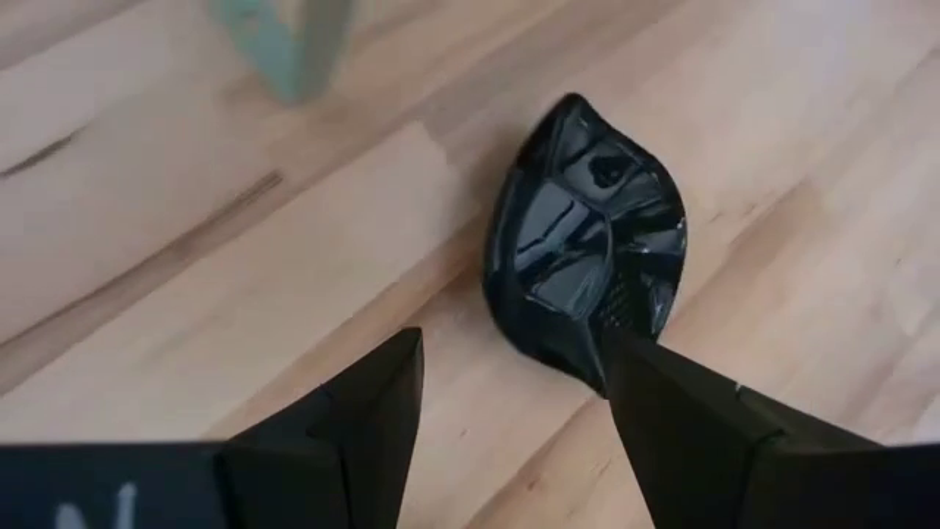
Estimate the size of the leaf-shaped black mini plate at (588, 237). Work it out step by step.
Physical size ≈ 8.7 cm
Edge pixels: (530, 356), (639, 146)
Apparent size = √((639 − 530)² + (356 − 146)²) = 237 px
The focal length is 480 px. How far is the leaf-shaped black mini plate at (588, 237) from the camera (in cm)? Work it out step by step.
Depth = focal length × physical size / apparent size = 480 × 8.7 / 237 = 17.6 cm
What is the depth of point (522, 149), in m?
0.164
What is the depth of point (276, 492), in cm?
4.2
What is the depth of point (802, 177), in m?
0.249
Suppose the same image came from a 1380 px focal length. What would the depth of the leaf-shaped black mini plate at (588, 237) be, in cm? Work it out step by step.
Depth = focal length × physical size / apparent size = 1380 × 8.7 / 237 = 50.7 cm
